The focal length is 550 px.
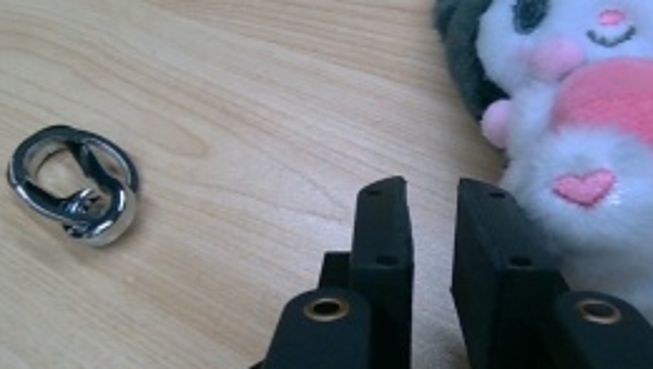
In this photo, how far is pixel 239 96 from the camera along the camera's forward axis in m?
0.173

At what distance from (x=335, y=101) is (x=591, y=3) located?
0.259 ft

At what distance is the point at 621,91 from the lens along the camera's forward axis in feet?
0.276

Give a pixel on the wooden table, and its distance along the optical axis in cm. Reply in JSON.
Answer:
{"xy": [232, 56], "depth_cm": 18.6}

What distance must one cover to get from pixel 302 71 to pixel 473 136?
0.060 m

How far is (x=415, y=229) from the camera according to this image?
0.442 ft

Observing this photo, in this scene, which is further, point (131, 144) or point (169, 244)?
point (131, 144)

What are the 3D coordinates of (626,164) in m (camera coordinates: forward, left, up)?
(0.077, -0.045, 0.003)

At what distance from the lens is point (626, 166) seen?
77mm

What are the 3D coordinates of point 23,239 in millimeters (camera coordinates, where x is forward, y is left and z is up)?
(153, 79, -15)

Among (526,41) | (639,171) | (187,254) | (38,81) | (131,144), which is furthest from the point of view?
(38,81)

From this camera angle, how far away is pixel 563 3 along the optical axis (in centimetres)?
10.9

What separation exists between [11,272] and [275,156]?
0.073m

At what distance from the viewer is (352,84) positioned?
16.9 centimetres

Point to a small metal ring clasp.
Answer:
(74, 181)

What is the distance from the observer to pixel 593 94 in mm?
86

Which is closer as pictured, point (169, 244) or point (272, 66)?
point (169, 244)

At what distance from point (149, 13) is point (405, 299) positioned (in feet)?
0.561

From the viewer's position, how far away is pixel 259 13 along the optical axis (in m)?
0.198
